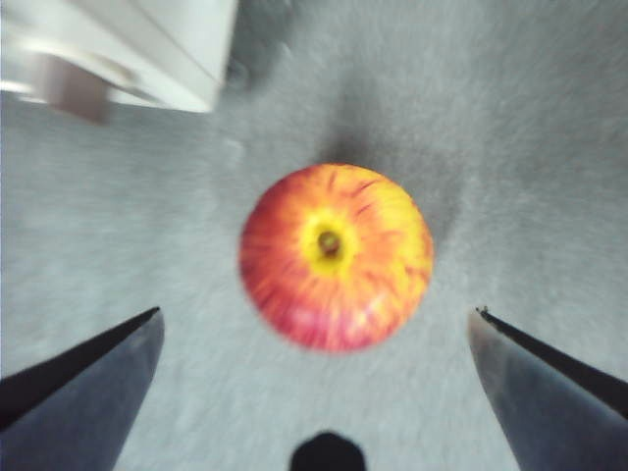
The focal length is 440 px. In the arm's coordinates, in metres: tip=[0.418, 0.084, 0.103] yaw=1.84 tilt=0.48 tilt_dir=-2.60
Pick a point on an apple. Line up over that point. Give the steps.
Apple: pixel (337, 252)
Where the gripper would land: (328, 314)
Offset right in the picture ≈ 0.002 m
Offset up in the picture ≈ 0.021 m
Picture right, in the arm's axes = (cos(yaw), sin(yaw)) = (cos(1.84), sin(1.84)) = (-0.266, 0.964)
Picture up, in the arm's axes = (-sin(yaw), cos(yaw)) = (-0.964, -0.266)
Move = offset right × picture right + offset up × picture up = 0.002 × (-0.266, 0.964) + 0.021 × (-0.964, -0.266) = (-0.021, -0.004) m
Goal = tip + move = (0.418, 0.084) + (-0.021, -0.004) = (0.397, 0.080) m
Length of the move = √((-0.021)² + (-0.004)²) = 0.021 m
Already lined up (within 0.02 m)? 0.021 ≥ 0.02, so no
